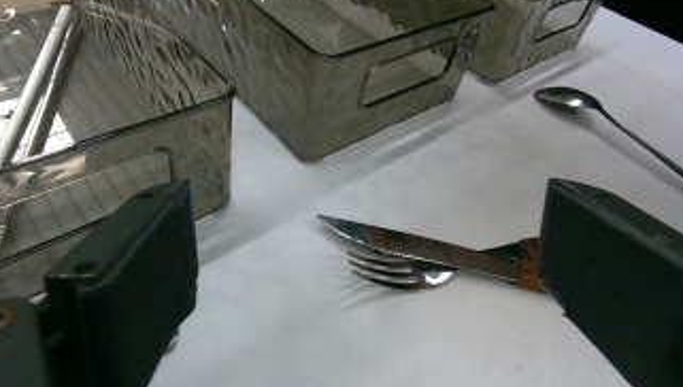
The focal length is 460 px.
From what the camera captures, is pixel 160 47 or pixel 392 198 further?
pixel 392 198

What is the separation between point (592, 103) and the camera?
14.37 inches

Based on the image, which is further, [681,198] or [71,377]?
[681,198]

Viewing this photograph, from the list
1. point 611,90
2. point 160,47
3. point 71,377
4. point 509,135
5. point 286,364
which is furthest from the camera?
point 611,90

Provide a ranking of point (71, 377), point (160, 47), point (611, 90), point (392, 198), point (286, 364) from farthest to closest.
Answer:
point (611, 90) > point (392, 198) > point (160, 47) > point (286, 364) > point (71, 377)

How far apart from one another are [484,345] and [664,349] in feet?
0.527

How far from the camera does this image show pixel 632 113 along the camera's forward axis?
387mm

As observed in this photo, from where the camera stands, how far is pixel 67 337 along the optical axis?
62mm

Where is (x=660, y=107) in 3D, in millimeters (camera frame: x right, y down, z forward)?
(278, -75, 402)

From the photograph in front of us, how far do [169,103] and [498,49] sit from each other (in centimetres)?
25.1

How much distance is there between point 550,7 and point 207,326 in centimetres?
32.9

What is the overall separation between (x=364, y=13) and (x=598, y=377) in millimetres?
320

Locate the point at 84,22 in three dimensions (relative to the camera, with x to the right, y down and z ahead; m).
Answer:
(-0.197, -0.131, 0.341)

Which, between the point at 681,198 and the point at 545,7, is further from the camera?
the point at 545,7

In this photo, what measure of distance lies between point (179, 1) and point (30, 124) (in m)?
0.134

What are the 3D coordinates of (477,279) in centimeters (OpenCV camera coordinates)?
(7.1, 4.5, 24.6)

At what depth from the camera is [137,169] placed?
0.256 meters

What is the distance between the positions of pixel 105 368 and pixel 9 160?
9.29 inches

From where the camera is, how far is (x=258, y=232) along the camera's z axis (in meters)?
0.244

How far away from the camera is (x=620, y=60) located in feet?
1.484

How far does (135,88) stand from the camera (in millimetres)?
302

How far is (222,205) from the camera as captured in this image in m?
0.248

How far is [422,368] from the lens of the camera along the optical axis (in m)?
0.209
